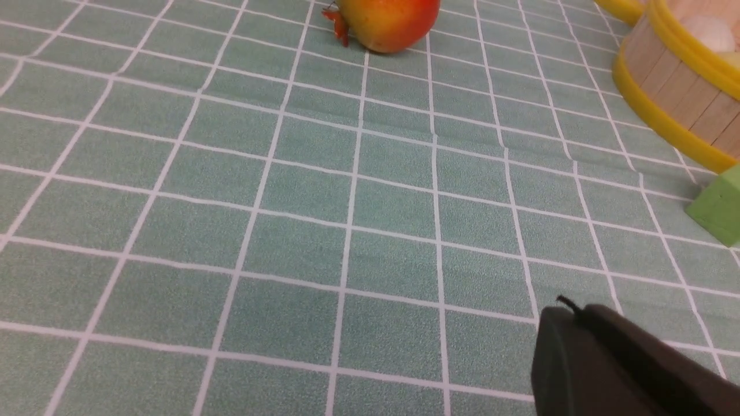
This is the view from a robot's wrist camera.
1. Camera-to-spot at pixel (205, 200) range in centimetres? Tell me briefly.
26.4 centimeters from the camera.
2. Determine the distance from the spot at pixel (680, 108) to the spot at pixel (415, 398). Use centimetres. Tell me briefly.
roughly 31.3 centimeters
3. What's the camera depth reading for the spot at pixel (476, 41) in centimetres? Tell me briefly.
44.5 centimeters.
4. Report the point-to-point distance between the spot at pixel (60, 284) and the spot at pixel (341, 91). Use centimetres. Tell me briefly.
They're about 20.7 centimeters apart.
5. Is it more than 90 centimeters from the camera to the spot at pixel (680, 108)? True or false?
false
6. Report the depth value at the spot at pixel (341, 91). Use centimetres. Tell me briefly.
The spot at pixel (341, 91) sits about 35.4 centimeters away.
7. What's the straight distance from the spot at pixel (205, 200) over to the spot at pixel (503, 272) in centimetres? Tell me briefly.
Around 15.9 centimeters.
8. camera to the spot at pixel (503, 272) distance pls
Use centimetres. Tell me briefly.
About 27.7 centimeters.
